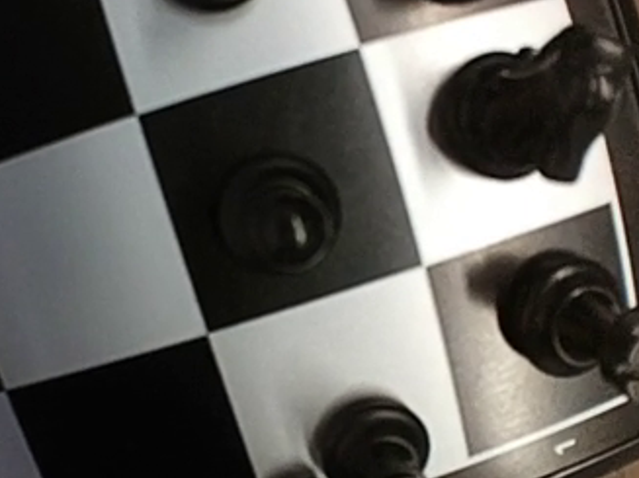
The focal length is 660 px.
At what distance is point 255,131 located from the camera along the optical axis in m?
0.087

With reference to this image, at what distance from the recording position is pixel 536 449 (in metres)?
0.098

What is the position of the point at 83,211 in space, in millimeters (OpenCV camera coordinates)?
(-32, -4, 85)

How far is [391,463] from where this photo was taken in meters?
0.083

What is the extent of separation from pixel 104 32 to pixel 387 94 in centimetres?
3.9

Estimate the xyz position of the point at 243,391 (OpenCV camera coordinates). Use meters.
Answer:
(-0.010, 0.021, 0.091)

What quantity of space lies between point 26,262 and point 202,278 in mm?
25

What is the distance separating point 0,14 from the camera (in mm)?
80

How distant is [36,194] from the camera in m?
0.084

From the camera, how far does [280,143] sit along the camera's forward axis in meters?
0.087

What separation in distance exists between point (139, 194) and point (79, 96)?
1.6 centimetres

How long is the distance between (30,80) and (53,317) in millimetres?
33

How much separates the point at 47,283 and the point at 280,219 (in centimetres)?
3.4

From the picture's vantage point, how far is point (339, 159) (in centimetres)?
8.8

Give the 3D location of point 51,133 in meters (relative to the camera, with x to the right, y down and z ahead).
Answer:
(-0.036, -0.014, 0.083)

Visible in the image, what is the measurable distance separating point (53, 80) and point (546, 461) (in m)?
0.094

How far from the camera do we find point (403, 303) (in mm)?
92

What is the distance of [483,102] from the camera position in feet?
0.264
